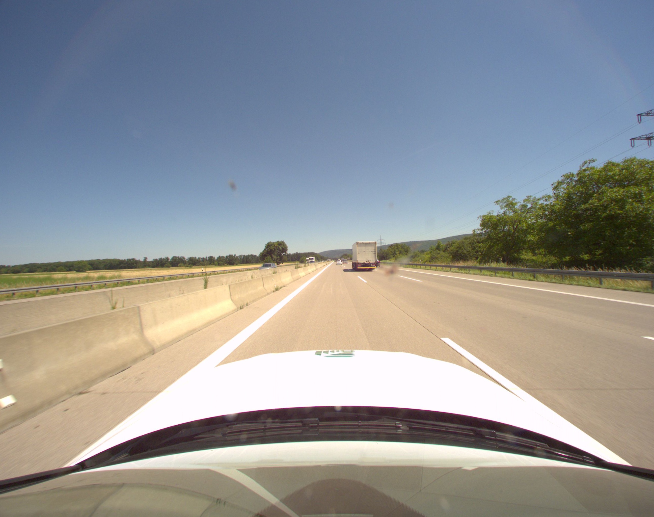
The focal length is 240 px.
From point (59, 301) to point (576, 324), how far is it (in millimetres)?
10936

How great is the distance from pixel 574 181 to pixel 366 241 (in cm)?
2028

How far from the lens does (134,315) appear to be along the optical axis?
4098 mm

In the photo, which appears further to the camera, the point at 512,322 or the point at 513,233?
the point at 513,233

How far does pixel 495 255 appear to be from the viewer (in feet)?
108

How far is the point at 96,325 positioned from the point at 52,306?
8.54 feet

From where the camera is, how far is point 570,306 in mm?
7333

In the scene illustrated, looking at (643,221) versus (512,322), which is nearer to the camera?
(512,322)

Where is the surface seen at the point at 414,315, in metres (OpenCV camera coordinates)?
(2.21, 1.55, 6.52)

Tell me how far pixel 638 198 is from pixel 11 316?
29.5 meters

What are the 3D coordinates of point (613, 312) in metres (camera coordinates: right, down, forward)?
(7.47, 1.44, 6.49)

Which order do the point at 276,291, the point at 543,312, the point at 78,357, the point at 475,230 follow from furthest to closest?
the point at 475,230 > the point at 276,291 > the point at 543,312 > the point at 78,357

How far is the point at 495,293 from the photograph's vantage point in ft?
34.0

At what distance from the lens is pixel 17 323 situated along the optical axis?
167 inches

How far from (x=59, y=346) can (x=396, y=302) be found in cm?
798

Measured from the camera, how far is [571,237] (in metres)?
19.9

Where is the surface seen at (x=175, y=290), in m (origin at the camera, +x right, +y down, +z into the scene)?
(-5.43, 1.14, 8.55)

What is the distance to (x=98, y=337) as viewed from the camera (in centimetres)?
342

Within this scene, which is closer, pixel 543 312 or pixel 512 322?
pixel 512 322

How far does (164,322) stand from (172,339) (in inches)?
14.0

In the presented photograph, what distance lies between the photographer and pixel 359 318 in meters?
6.30

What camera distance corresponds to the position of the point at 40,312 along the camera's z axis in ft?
15.1

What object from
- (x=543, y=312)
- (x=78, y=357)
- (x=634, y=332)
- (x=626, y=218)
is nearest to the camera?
(x=78, y=357)
